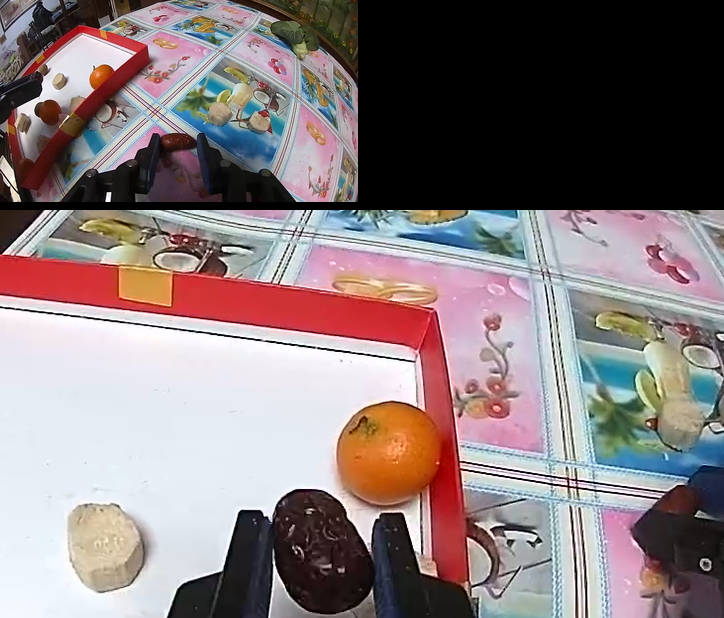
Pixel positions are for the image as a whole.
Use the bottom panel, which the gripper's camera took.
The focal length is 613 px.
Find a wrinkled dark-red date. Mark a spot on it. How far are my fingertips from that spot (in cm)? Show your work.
Where the fingertips would meet: pixel (320, 530), depth ≈ 13.1 cm
Wrinkled dark-red date: pixel (324, 566), depth ≈ 11.5 cm
Forward = object depth − fingertip depth = 11.5 − 13.1 = -1.6 cm
Right of the fingertips ≈ 0.1 cm
Down from the fingertips ≈ 0.3 cm
Total distance = √(forward² + right² + down²) = √((-1.6)² + 0.1² + 0.3²) = 1.6 cm
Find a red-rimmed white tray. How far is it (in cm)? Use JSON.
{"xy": [170, 290], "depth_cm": 25.4}
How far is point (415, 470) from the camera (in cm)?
19.2
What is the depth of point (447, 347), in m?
0.282
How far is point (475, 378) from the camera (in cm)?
26.8
